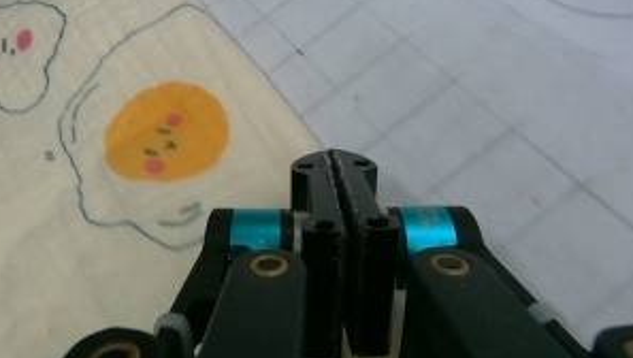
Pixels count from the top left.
**Question:** Find the distance between the spot at 182,84 and the camera.
**Answer:** 14.5 centimetres

**Question:** Estimate the distance between the camera and the spot at 62,67.
**Answer:** 16.1 centimetres

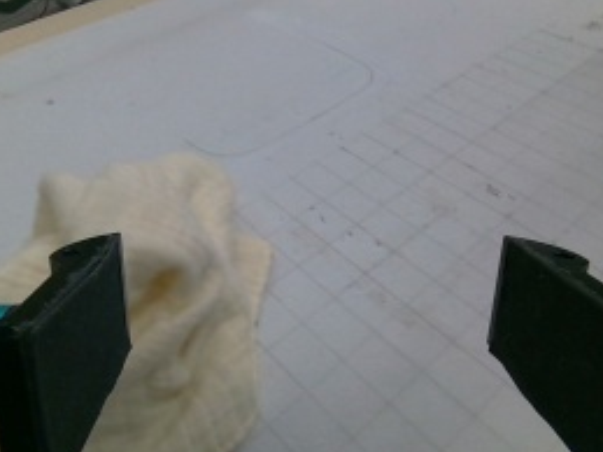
**Question:** Find the distance between the spot at 438,171 and the camera.
**Answer:** 29.4 centimetres

**Question:** Estimate the distance between the camera and the cloth located at 164,276.
**Answer:** 15.9 centimetres

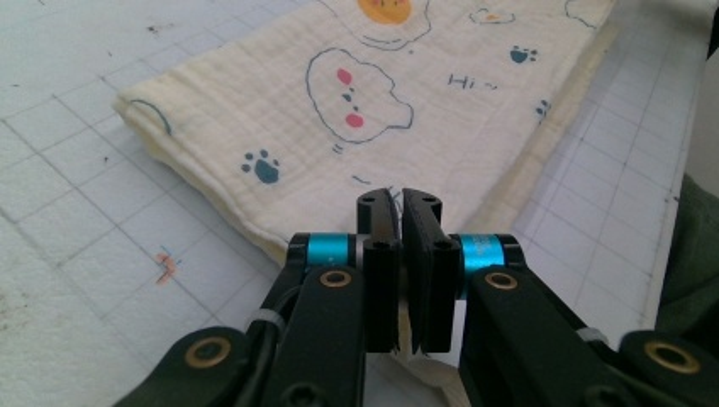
**Question:** Find the distance between the cloth located at 382,94 and the camera.
**Answer:** 18.9 centimetres

**Question:** Estimate the distance between the camera and the spot at 70,368.
**Answer:** 9.8 centimetres

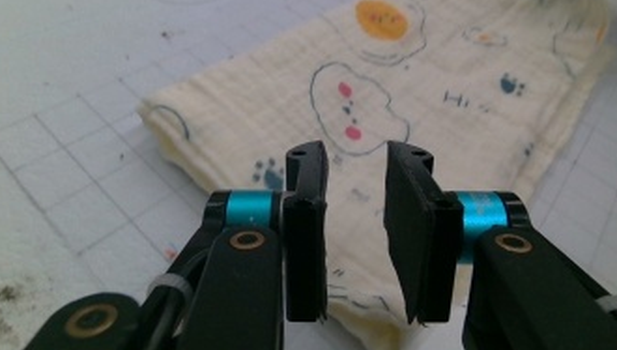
**Question:** Find the distance between the cloth located at 406,102 and the camera.
**Answer:** 22.4 centimetres

**Question:** Estimate the distance between the camera and the spot at 374,191.
**Answer:** 17.9 centimetres

